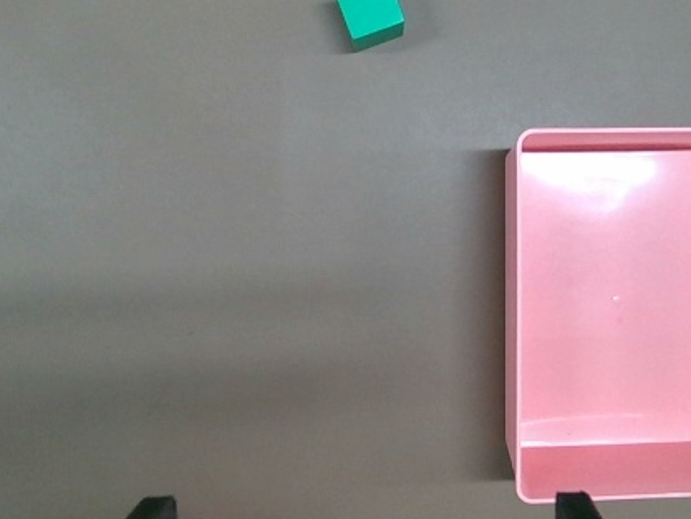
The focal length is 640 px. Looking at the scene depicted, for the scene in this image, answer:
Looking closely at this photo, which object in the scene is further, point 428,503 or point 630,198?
point 428,503

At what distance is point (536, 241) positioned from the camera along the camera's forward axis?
24.24 inches

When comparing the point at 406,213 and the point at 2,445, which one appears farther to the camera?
the point at 2,445

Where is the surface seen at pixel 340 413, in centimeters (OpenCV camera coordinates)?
(-0.4, 15.5, 64.7)

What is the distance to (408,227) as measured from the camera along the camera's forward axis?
0.62 metres

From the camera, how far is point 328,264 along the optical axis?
633 mm

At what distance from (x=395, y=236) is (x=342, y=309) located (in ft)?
0.29

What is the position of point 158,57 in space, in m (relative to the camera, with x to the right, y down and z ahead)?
(-0.174, -0.189, 0.623)

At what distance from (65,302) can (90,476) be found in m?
0.18

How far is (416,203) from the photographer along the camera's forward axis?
621mm

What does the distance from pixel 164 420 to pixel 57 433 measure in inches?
4.28

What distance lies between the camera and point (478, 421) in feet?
2.10

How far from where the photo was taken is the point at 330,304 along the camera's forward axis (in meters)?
0.64

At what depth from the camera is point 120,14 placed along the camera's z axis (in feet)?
2.04

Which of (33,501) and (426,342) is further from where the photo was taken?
(33,501)

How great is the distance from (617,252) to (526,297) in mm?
101

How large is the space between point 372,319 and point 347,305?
0.091ft

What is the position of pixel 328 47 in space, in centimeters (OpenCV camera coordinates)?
(-1.4, -20.0, 61.1)

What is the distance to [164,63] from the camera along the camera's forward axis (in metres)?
0.62

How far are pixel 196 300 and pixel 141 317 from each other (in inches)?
2.22

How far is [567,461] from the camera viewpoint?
1.962ft
